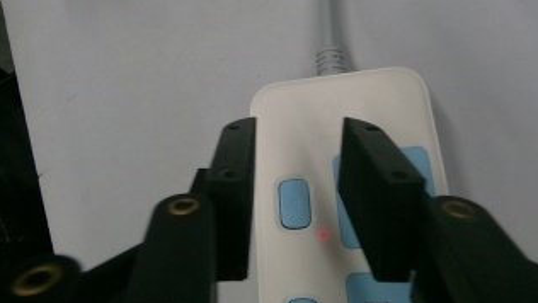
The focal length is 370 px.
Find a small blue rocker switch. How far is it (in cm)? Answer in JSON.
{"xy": [293, 201], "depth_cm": 13.7}
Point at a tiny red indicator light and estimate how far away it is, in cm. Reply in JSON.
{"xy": [322, 237], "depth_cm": 13.2}
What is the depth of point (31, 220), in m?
0.320
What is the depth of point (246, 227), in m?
0.077
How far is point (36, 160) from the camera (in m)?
0.202
